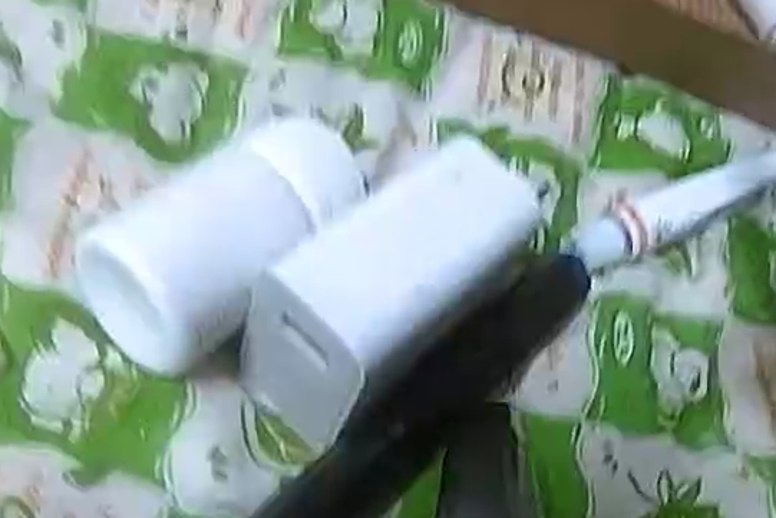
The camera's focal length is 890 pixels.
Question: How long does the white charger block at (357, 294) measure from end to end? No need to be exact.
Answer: 7 cm.

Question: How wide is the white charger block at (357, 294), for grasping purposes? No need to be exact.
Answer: 3 cm.

